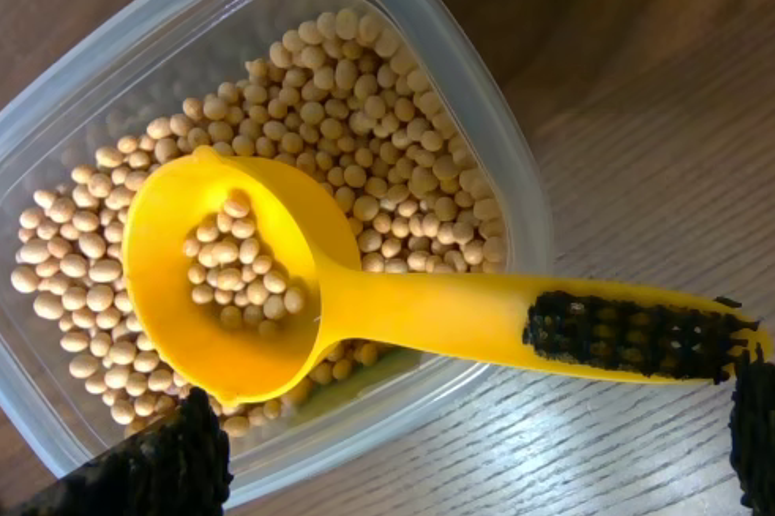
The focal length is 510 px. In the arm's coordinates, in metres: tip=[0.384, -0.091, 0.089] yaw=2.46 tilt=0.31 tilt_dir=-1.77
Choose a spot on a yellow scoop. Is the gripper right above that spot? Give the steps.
Yellow scoop: at (229, 280)
Going straight down, the gripper lands at: (478, 367)
Error right in the picture ≈ -0.080 m
Error up in the picture ≈ 0.013 m
Picture right, in the arm's axes = (cos(yaw), sin(yaw)) = (cos(2.46), sin(2.46)) = (-0.777, 0.630)
Picture up, in the arm's axes = (-sin(yaw), cos(yaw)) = (-0.630, -0.777)
Move = error right × picture right + error up × picture up = -0.080 × (-0.777, 0.630) + 0.013 × (-0.630, -0.777) = (0.054, -0.061) m
Target = tip + move = (0.384, -0.091) + (0.054, -0.061) = (0.438, -0.152) m
Distance to move = √(0.054² + (-0.061)²) = 0.081 m
Lined up (within 0.02 m)? 0.081 ≥ 0.02, so no
